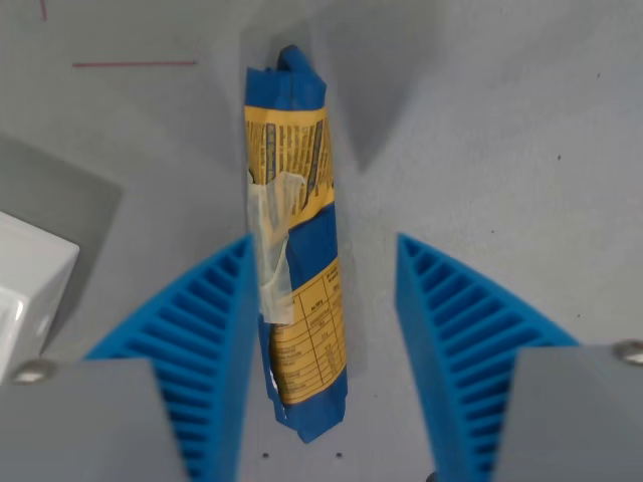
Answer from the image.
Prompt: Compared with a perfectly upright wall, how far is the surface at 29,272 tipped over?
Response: 1 degree

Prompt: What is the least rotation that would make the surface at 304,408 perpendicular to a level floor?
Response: 66 degrees

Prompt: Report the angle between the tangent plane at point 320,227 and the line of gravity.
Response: 37 degrees

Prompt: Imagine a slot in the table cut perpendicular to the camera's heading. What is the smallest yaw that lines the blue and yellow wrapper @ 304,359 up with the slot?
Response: 86 degrees

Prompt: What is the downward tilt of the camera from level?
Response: 66 degrees

